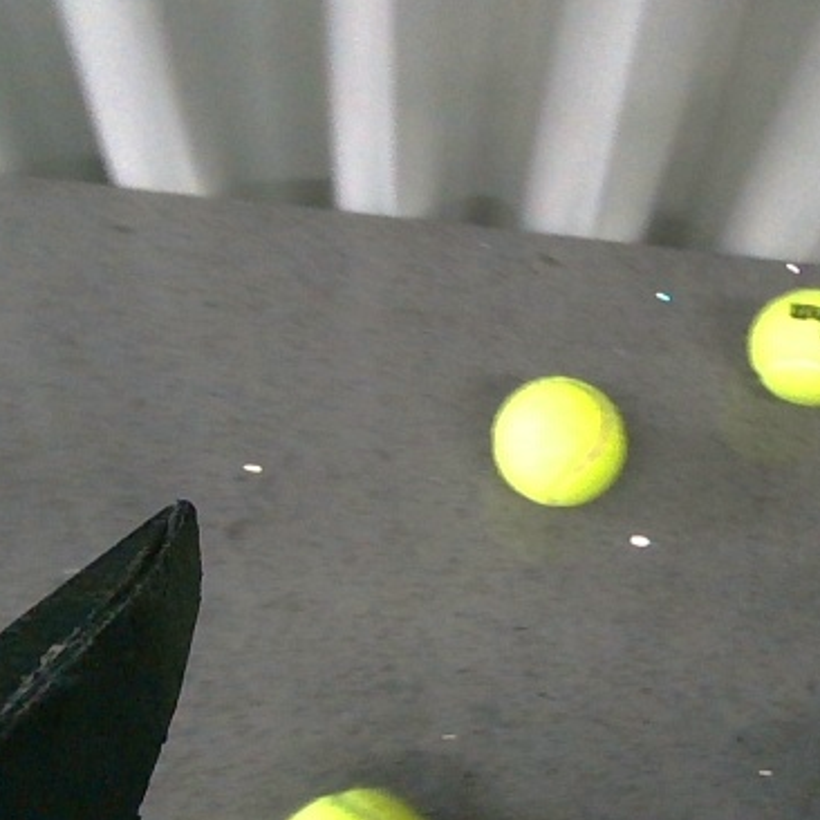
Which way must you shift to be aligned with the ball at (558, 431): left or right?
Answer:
right
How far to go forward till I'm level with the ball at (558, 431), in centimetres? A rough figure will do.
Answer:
28
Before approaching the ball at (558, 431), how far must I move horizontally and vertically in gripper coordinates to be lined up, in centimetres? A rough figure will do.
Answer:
right by 3 / down by 18
